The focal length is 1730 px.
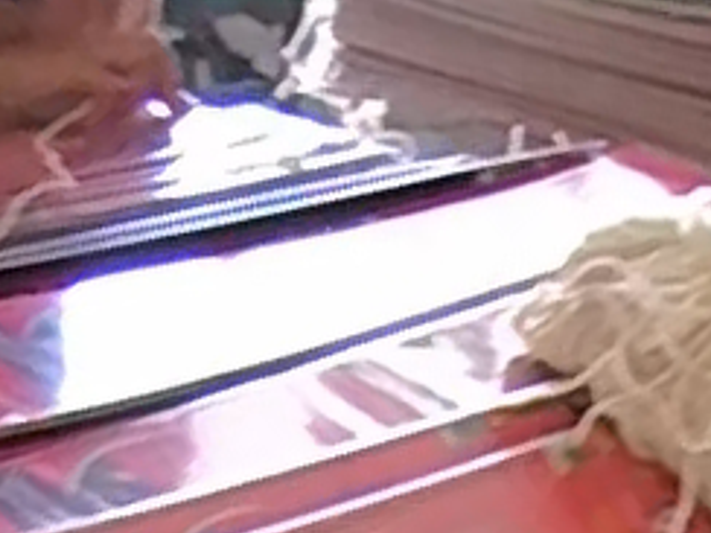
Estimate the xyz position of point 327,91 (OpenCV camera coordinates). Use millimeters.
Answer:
(-23, -147, 1469)

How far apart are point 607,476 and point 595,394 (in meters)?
0.037

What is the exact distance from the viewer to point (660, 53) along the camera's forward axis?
1.269 m

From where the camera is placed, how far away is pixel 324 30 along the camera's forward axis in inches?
59.95

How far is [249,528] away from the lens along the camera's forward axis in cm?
57.3

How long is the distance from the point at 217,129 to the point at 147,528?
24.51 inches

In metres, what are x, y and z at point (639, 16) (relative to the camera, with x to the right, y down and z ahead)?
(0.206, -0.181, 1.254)

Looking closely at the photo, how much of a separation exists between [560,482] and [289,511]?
115 millimetres

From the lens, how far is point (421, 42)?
141.3 centimetres

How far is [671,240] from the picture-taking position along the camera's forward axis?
687 millimetres

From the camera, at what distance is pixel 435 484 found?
62.4 cm

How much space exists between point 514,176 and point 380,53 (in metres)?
0.436

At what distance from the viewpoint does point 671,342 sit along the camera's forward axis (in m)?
0.660

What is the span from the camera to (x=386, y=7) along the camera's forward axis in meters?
1.439

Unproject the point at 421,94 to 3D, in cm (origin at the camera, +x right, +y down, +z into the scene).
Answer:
(5.4, -14.0, 141.4)

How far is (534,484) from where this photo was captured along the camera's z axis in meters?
0.641
